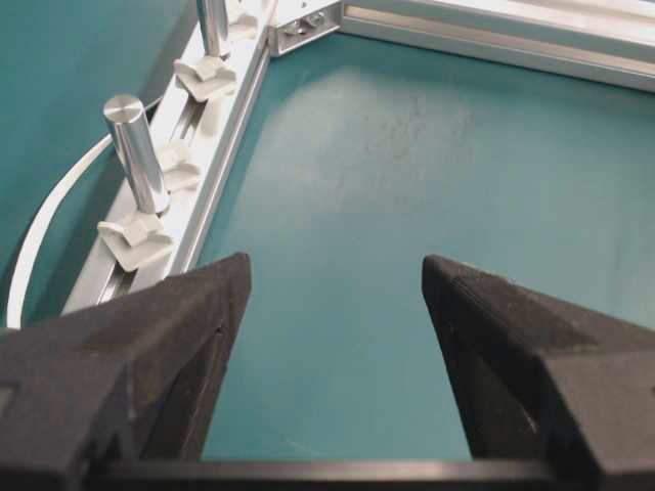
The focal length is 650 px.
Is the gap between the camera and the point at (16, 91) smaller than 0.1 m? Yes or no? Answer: No.
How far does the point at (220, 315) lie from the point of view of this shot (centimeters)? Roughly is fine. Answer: 14 cm.
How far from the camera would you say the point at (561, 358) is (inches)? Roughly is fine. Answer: 4 in.
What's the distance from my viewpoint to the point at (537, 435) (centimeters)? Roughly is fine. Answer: 9 cm.
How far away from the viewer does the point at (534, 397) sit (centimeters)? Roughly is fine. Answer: 9 cm.
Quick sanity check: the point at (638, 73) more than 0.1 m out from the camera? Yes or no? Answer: Yes.
